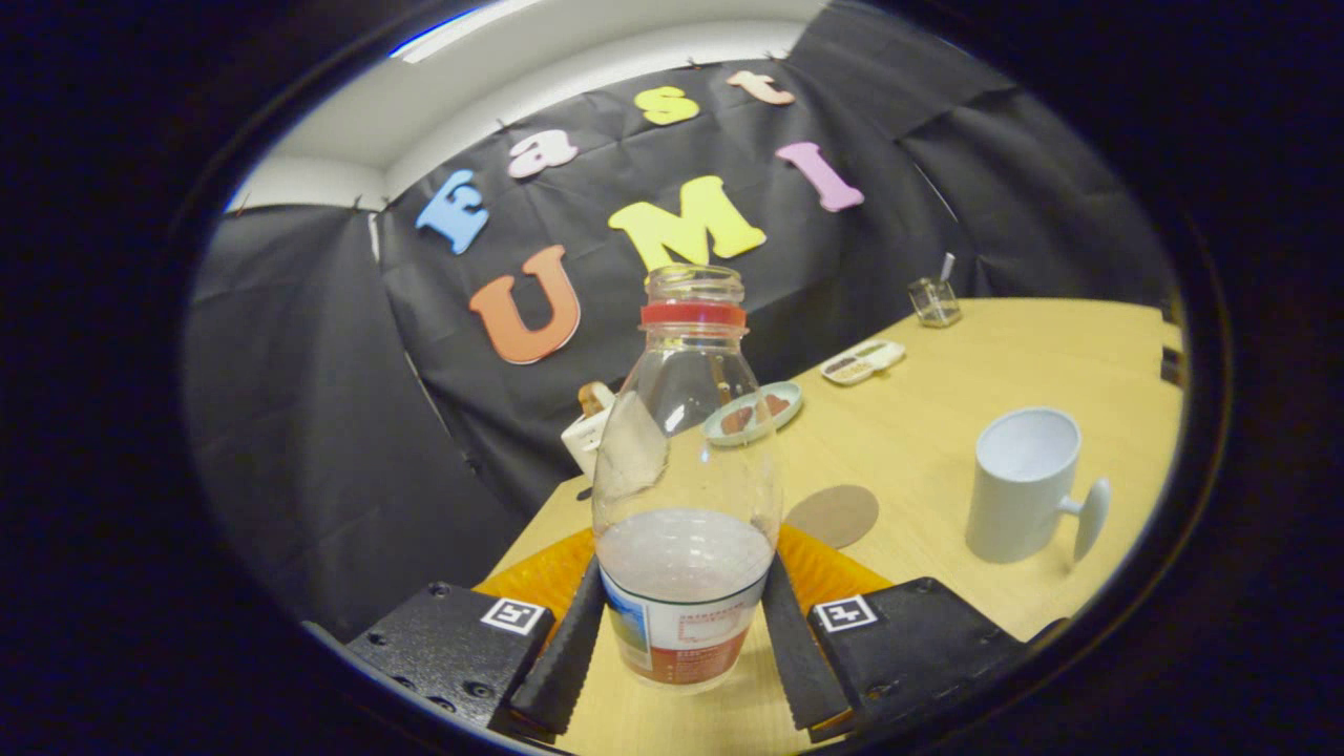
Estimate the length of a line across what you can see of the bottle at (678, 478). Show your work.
True size ≈ 5.2 cm
Endpoints: (594, 478), (776, 478)
Size in the image = 776 - 594 = 182 px
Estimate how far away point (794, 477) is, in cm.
37.4
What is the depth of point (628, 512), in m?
0.088
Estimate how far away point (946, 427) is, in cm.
29.8
